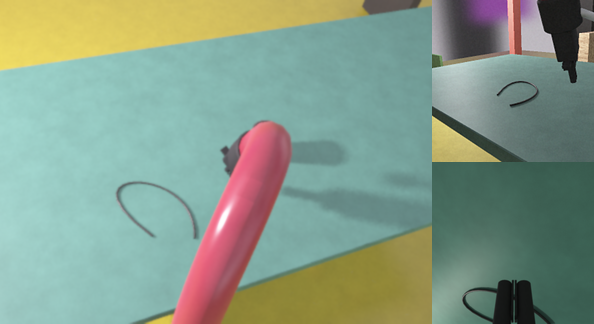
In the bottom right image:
The depth of the spot at (486, 216) is 15.8 cm.
Seen from the camera, the spot at (532, 183) lies at a depth of 12.1 cm.
From the lens, the spot at (545, 296) is about 18.1 cm away.
The straight-line distance between the spot at (465, 205) and the spot at (545, 296) is 18.3 cm.
For the spot at (515, 195) versus the spot at (465, 205), the deeper object is the spot at (465, 205).
Given the spot at (459, 274) and the spot at (567, 222), the farther one from the lens is the spot at (459, 274).
Between the spot at (459, 274) and the spot at (486, 216), the distance is 15.4 cm.
